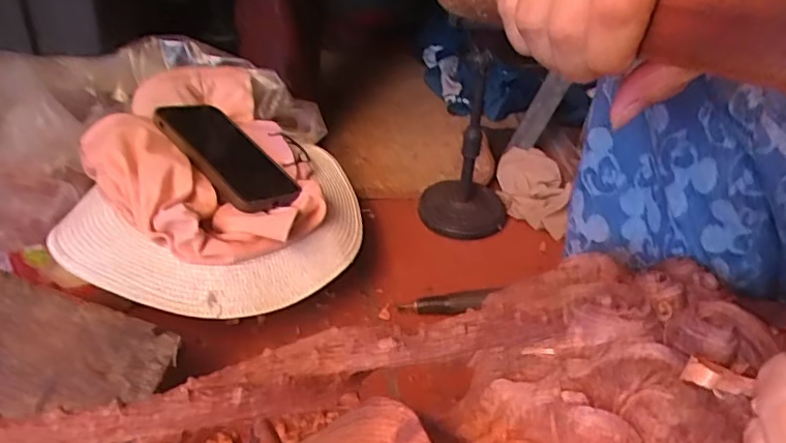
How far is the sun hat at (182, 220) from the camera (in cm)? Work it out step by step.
Edge pixels: (46, 236), (362, 236)
True size ≈ 32.2 cm
Size in pixels = 362 - 46 = 316 px
Focal length ≈ 600 px
Distance = focal length × true size / size in pixels = 600 × 32.2 / 316 = 61.1 cm
